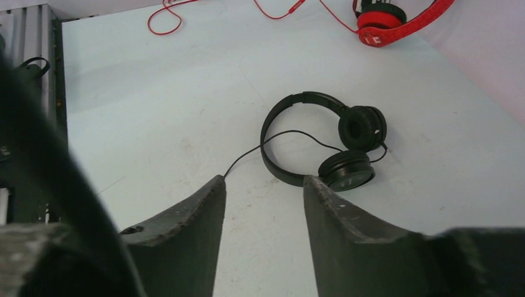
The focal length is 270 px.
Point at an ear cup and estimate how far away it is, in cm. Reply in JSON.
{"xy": [383, 15], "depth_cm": 48.2}
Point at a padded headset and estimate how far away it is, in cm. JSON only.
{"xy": [347, 171], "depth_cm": 32.6}
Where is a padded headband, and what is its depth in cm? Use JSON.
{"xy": [316, 98], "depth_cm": 44.1}
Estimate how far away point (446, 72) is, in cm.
51.6
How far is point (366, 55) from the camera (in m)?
0.532
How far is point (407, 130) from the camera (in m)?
0.437
